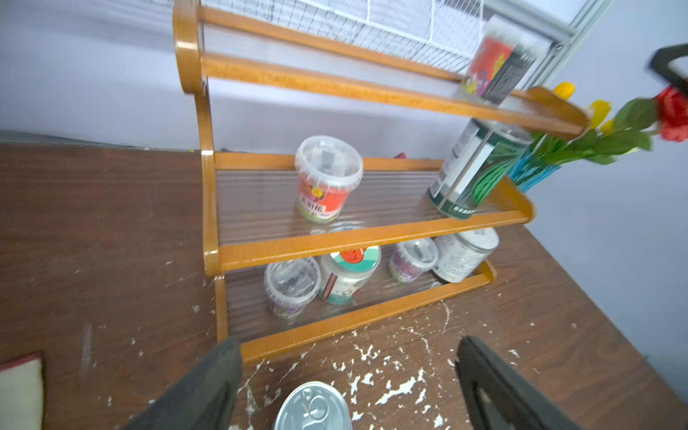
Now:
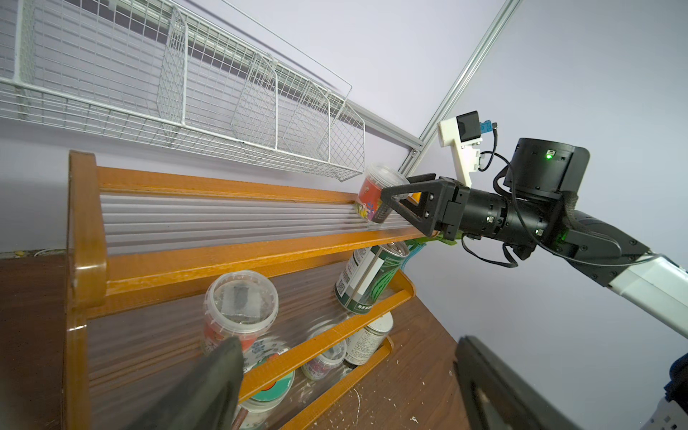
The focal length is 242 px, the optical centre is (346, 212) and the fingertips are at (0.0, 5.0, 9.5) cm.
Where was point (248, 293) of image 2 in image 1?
[334, 157]
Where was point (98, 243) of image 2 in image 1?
[190, 25]
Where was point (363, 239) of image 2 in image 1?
[467, 106]
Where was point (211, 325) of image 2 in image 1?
[301, 174]
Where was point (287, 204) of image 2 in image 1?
[376, 64]
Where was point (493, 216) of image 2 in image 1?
out of view
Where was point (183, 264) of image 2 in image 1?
[263, 69]
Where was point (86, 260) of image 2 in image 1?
[182, 36]
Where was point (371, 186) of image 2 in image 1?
[493, 45]
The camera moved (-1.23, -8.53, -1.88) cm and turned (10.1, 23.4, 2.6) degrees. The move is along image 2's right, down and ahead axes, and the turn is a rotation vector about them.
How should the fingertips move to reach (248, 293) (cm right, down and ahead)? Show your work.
In image 1: (334, 157)
Lens distortion: small, but non-square pixels can throw off triangulation
Depth ≈ 25.0 cm
Right of the camera ≈ -10.2 cm
Down from the camera ≈ 7.9 cm
From the fingertips = (right, down, depth) - fingertips = (-10.2, 7.9, 25.0) - (0.0, 5.0, 9.5) = (-10.2, 2.9, 15.5) cm
Is that point where the fingertips would close? no
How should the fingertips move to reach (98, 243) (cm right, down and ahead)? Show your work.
In image 1: (190, 25)
Lens distortion: small
Without the rotation = (190, 25) rotated by (-10.1, -23.4, -2.6) degrees = (18, 31)
Disparity in y = 31 - 243 = -212 px
Pixels from centre = 31 - 212 = -181 px
Depth = (focal length * move down - pixels from centre * move ahead) / disparity = (242 * (-8.53) - (-181) * (-1.88)) / (-212) = (-2064.26 - 340.28) / (-212) = -2404.54 / (-212) = 11.3 cm
Right of the camera = (x - centre x) * depth / focal length = (98 - 346) * 11.3 / 242 = -11.6 cm
Down from the camera = (y - centre y) * depth / focal length = (243 - 212) * 11.3 / 242 = 1.4 cm
From the fingertips = (right, down, depth) - fingertips = (-11.6, 1.4, 11.3) - (0.0, 5.0, 9.5) = (-11.6, -3.6, 1.8) cm
Is that point where the fingertips would close? no
